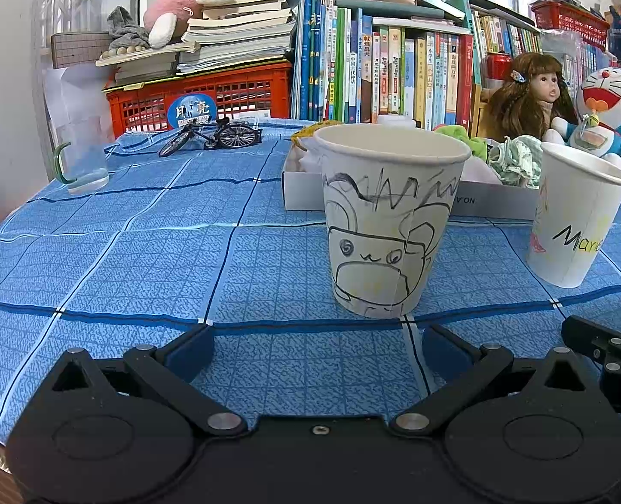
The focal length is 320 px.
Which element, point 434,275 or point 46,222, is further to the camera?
point 46,222

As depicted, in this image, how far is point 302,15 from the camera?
0.457 meters

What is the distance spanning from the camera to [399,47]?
508 millimetres

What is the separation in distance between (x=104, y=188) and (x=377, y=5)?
0.556 meters

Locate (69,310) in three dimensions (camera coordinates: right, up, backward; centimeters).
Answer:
(-15.5, -3.8, -16.1)

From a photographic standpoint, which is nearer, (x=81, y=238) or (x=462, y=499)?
(x=462, y=499)

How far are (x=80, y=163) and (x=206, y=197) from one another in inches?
8.75

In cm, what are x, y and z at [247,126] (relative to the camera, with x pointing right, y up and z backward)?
(-11.0, 21.9, -52.1)

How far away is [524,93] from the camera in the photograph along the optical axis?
0.433 metres

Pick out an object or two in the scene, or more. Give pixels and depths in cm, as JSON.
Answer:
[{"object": "green-and-white crumpled cloth", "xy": [517, 161], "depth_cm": 24.3}, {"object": "blue checked tablecloth", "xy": [107, 255], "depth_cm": 21.4}]

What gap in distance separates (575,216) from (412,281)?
0.400 ft

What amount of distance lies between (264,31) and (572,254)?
0.539 m

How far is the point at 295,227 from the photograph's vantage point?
0.245 metres

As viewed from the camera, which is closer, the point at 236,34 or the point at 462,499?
the point at 462,499

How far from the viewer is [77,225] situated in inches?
10.30

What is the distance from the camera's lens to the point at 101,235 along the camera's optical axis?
9.47 inches

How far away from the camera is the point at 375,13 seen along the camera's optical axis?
1.548 ft

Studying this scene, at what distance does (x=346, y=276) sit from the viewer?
0.520 ft
